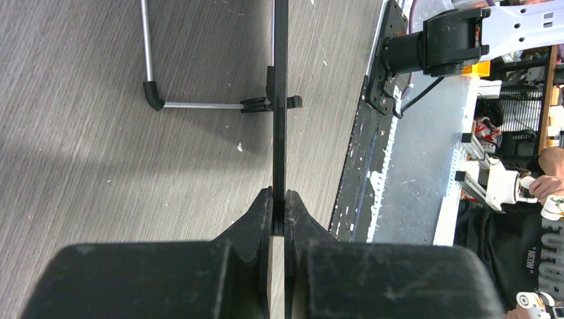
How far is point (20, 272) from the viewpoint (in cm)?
20.0

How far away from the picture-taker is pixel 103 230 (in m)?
0.233

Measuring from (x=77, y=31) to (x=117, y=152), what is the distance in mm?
94

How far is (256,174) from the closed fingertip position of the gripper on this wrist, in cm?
18.8

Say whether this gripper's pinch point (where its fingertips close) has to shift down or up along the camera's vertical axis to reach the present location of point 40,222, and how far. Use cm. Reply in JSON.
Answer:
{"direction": "down", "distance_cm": 2.6}

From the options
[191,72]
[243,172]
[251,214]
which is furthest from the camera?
[243,172]

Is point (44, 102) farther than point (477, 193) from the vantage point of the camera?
No

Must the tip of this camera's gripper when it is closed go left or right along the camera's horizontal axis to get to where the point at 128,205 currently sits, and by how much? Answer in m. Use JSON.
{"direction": "left", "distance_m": 0.129}

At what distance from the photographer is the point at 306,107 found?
1.261 feet

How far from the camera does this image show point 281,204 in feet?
0.396

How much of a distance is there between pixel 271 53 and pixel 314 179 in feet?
0.580

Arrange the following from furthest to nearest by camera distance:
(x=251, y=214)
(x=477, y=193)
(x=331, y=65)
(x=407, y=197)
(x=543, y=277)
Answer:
(x=543, y=277), (x=477, y=193), (x=407, y=197), (x=331, y=65), (x=251, y=214)

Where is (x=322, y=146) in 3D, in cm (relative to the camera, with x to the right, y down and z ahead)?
(5.8, -2.1, 41.2)

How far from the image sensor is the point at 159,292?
0.030 meters

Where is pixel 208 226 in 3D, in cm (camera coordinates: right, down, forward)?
(-7.6, 6.7, 29.7)

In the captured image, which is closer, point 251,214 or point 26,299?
point 251,214

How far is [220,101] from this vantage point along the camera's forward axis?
11.66 inches

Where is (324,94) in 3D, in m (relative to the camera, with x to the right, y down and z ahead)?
(0.061, -0.095, 0.408)

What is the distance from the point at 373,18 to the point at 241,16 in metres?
0.277

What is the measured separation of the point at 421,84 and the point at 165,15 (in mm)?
547

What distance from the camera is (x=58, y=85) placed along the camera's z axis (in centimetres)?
20.7

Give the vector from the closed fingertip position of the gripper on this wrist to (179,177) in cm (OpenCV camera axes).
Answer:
(-9.5, -0.3, 12.4)

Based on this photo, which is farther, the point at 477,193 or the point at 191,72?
the point at 477,193

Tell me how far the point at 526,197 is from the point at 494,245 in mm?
297

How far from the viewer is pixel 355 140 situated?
1.527 feet

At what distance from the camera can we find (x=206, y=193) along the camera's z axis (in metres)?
0.293

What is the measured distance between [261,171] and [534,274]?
130.8 cm
